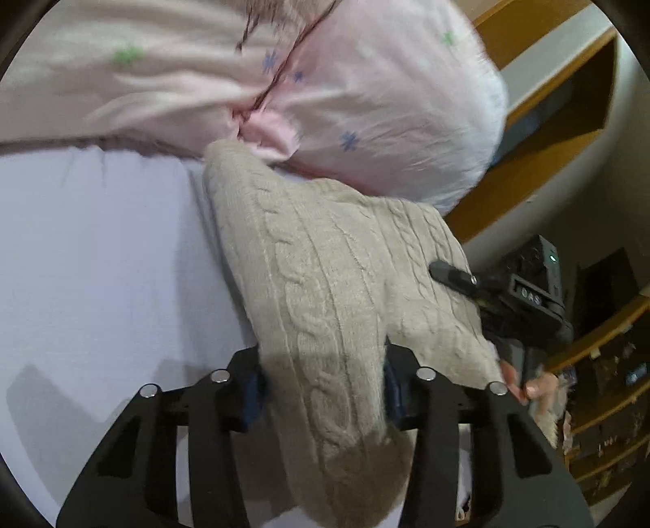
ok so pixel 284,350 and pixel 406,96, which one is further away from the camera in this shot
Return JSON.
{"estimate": "pixel 406,96"}
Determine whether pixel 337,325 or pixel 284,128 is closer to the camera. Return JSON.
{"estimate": "pixel 337,325"}
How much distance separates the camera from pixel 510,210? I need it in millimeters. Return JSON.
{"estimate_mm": 1279}
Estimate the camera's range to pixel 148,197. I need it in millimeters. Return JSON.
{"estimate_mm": 142}
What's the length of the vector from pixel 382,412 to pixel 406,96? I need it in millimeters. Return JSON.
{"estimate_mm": 305}
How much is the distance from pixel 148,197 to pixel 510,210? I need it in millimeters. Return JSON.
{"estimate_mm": 1799}
